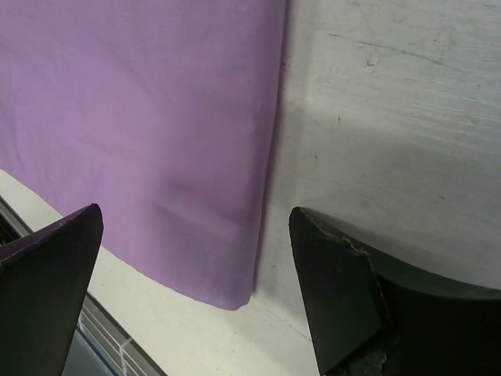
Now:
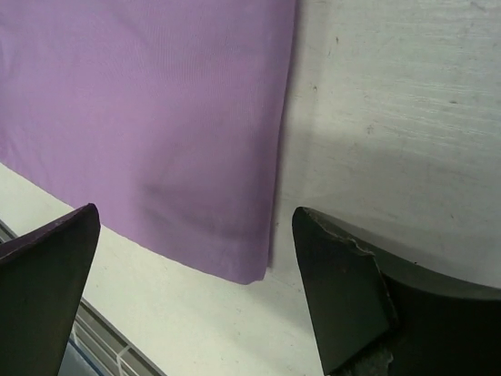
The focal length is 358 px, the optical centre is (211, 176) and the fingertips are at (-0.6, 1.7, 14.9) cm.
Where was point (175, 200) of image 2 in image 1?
[173, 215]
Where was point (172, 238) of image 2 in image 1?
[170, 260]
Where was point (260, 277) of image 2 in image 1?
[246, 302]
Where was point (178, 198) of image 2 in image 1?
[177, 215]
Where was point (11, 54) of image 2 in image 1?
[19, 77]
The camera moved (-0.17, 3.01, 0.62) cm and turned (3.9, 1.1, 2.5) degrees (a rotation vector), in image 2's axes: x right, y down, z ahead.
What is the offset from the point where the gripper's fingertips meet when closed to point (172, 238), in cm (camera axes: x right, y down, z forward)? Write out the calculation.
In image 1: (170, 260)
Lens distortion: small
Corrected for the turn = (170, 260) rotated by (-3.9, -1.1, -2.5) degrees = (167, 288)
Shift in y = 288 - 238 = 50 px
Pixels from centre = 288 - 176 = 112 px
Depth = (focal length × move down - pixels from centre × move ahead) / shift = (358 × 3.01 - 112 × 0.62) / 50 = (1077.58 - 69.44) / 50 = 1008.14 / 50 = 20.2 cm
Right of the camera = (x - centre x) × depth / focal length = (172 - 211) × 20.2 / 358 = -2.2 cm
Down from the camera = (y - centre y) × depth / focal length = (238 - 176) × 20.2 / 358 = 3.5 cm
Offset = (right, down, depth) - fingertips = (-2.2, 3.5, 20.2) - (-0.6, 1.7, 14.9) = (-1.6, 1.8, 5.3) cm
Would the fingertips close on that exact spot? no
